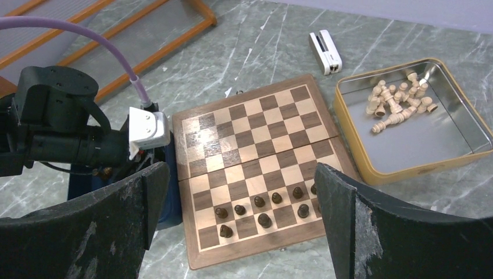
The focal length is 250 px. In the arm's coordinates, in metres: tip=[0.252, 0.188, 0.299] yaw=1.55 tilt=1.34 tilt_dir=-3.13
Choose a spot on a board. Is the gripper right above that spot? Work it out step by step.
Board: at (256, 139)
Going straight down, the gripper lands at: (274, 228)
Offset right in the image ≈ -0.027 m
Offset up in the image ≈ 0.151 m
Image right, in the arm's axes = (cos(yaw), sin(yaw)) = (cos(1.55), sin(1.55)) = (0.021, 1.000)
Image up, in the arm's axes = (-sin(yaw), cos(yaw)) = (-1.000, 0.021)
Move = offset right × image right + offset up × image up = -0.027 × (0.021, 1.000) + 0.151 × (-1.000, 0.021) = (-0.152, -0.024) m
Target = tip + move = (0.252, 0.188) + (-0.152, -0.024) = (0.100, 0.164) m
Distance to move = √((-0.152)² + (-0.024)²) = 0.154 m
Lined up (within 0.02 m)? 0.154 ≥ 0.02, so no
